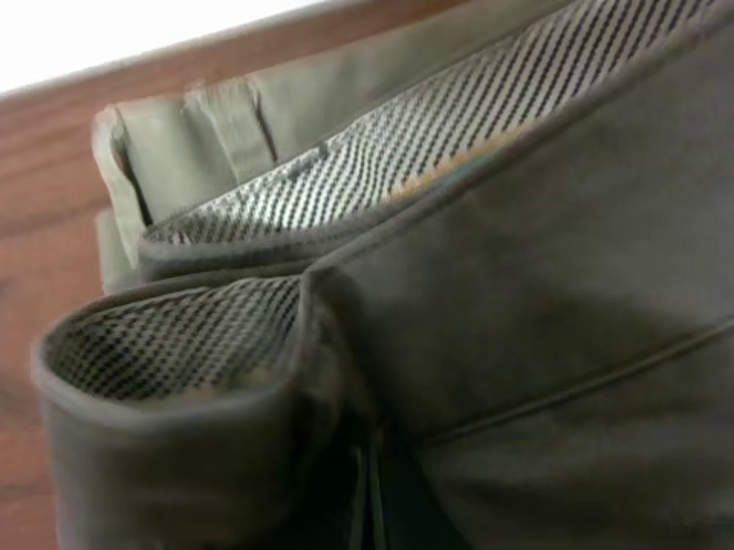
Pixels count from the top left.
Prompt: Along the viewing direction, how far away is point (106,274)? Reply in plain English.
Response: Along the camera's viewing axis, point (106,274) is 13.1 cm out.

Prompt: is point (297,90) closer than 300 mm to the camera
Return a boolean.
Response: true

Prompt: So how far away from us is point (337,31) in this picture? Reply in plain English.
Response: The camera is separated from point (337,31) by 14.6 cm.

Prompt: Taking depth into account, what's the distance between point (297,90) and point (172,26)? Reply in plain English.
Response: The distance separating point (297,90) and point (172,26) is roughly 4.1 cm.

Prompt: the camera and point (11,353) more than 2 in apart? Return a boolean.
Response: true

